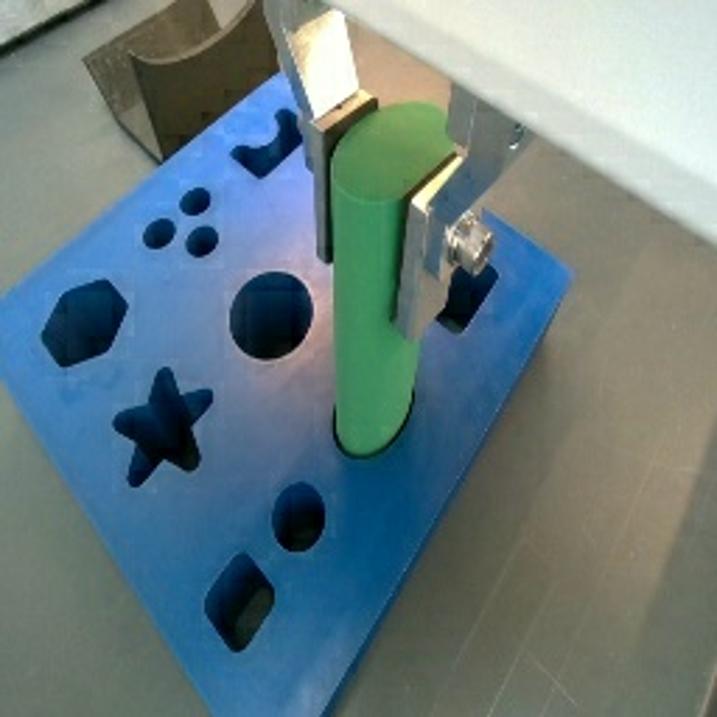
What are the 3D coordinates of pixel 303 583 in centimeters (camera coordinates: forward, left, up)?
(17.4, 1.8, -6.6)

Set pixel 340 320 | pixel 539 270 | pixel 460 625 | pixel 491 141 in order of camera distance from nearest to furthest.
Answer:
pixel 491 141 < pixel 340 320 < pixel 460 625 < pixel 539 270

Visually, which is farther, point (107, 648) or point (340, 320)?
point (107, 648)

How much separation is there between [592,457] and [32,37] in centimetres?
56.0

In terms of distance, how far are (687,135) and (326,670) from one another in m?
0.159

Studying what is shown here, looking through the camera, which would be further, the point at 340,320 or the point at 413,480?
the point at 413,480

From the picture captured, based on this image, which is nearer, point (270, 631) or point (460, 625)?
point (270, 631)

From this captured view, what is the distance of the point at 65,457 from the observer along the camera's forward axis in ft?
0.642

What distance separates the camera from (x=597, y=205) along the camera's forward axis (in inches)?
12.97

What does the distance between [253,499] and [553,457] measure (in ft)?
0.550

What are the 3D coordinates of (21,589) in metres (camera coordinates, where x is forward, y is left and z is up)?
(0.220, 0.167, -0.087)

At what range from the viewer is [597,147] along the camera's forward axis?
68mm

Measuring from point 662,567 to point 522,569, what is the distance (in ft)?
0.237

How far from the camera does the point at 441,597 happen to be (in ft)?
0.715

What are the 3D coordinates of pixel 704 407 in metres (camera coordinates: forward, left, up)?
(0.260, -0.212, -0.021)

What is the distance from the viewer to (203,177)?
0.272 m

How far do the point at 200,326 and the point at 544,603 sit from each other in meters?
0.203

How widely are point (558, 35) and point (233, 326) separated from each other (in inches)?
7.57

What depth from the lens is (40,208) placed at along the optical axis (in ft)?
1.091

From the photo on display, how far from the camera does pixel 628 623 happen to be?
0.212 meters

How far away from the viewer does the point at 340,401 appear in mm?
184

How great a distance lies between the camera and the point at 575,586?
21.9cm

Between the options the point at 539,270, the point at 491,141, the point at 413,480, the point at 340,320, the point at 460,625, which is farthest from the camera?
the point at 539,270
